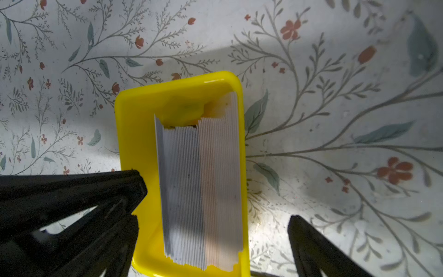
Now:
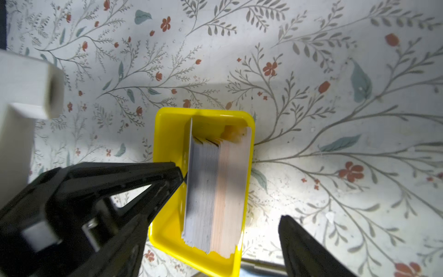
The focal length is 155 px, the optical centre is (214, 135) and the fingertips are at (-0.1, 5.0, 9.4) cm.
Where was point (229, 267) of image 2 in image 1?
out of view
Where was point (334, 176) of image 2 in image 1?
[370, 175]
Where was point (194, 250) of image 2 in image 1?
[186, 268]
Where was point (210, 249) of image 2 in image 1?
[207, 264]
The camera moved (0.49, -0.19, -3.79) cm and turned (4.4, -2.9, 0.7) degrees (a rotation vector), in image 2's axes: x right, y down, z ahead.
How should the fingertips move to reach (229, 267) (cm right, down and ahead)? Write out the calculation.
Match in image 1: out of view, so can't triangulate
Depth by eye ~ 12.8 cm
Right of the camera ~ 1.3 cm
Down from the camera ~ 10.2 cm
Offset = (right, down, depth) - fingertips = (1.3, 10.2, 12.8) - (-0.1, 5.0, 9.4) = (1.4, 5.2, 3.4) cm
Between the fingers? no
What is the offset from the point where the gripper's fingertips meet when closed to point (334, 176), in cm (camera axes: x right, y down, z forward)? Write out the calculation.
Match in image 1: (370, 175)
Lens distortion: small
With the camera's turn undone = (370, 175) rotated by (-4.4, 2.9, -0.7) degrees = (391, 188)
Parallax in x = 391 - 334 = 57 px
Pixels from centre = 391 - 214 = 177 px
Depth = (focal length * move right - pixels from centre * move ahead) / parallax = (155 * 0.49 - 177 * (-3.79)) / 57 = (75.95 - (-670.83)) / 57 = 746.78 / 57 = 13.1 cm
Right of the camera ~ 10.2 cm
Down from the camera ~ 3.3 cm
Offset = (right, down, depth) - fingertips = (10.2, 3.3, 13.1) - (-0.1, 5.0, 9.4) = (10.3, -1.7, 3.7) cm
Between the fingers? no
